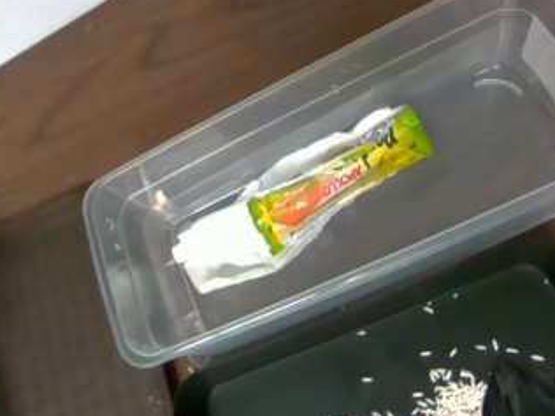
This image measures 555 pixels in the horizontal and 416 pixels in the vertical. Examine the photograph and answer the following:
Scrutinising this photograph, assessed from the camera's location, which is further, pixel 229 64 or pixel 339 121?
pixel 229 64

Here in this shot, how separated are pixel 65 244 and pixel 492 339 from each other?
34.8cm

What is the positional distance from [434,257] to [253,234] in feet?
0.409

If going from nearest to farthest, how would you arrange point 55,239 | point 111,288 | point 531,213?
1. point 111,288
2. point 531,213
3. point 55,239

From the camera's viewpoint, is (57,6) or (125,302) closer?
(125,302)

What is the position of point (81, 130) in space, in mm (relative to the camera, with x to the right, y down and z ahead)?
(-189, -75, 528)

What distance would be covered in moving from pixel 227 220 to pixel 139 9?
25.7cm

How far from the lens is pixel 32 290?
1.618 feet

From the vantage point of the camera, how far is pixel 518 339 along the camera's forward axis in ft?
1.263

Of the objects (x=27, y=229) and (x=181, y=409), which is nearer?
(x=181, y=409)

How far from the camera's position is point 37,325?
0.482m

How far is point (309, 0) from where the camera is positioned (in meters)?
0.498

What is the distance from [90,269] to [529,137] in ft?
1.165

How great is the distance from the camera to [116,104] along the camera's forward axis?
52.5 cm

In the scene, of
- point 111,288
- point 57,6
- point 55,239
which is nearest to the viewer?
point 111,288

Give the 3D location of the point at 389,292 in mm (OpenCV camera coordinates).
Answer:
(75, 58, 411)

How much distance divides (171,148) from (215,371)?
0.172m

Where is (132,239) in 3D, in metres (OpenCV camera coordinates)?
(-0.109, 0.024, 0.418)

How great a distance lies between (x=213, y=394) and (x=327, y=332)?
0.097 meters

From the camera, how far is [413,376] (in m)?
0.396

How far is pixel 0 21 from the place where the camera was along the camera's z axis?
1.739 ft

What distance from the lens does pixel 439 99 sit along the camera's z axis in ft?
1.429

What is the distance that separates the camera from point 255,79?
1.614 ft
